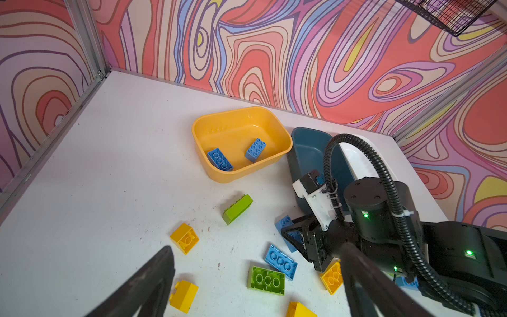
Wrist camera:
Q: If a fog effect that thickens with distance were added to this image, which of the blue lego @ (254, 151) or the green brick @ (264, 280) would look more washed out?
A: the blue lego
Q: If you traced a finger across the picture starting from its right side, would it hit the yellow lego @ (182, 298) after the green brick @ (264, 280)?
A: yes
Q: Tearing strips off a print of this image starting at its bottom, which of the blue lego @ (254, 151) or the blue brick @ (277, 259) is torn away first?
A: the blue brick
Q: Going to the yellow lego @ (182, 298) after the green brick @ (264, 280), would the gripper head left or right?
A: left
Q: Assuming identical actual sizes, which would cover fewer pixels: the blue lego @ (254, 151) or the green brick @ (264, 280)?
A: the blue lego
